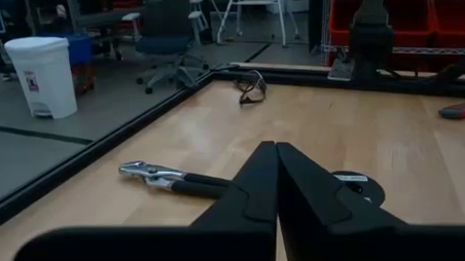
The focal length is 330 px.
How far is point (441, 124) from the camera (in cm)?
55.3
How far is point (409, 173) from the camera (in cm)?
42.4
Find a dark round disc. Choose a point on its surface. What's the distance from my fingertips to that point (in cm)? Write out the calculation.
Where the fingertips would meet: at (277, 158), depth ~ 11.0 cm
Dark round disc: at (358, 181), depth ~ 36.0 cm
Forward = object depth - fingertip depth = 36.0 - 11.0 = 25.0 cm
Right of the fingertips ~ 11.1 cm
Down from the fingertips ~ 6.9 cm
Total distance = sqrt(forward**2 + right**2 + down**2) = sqrt(25.0**2 + 11.1**2 + 6.9**2) = 28.2 cm
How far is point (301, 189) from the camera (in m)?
0.073
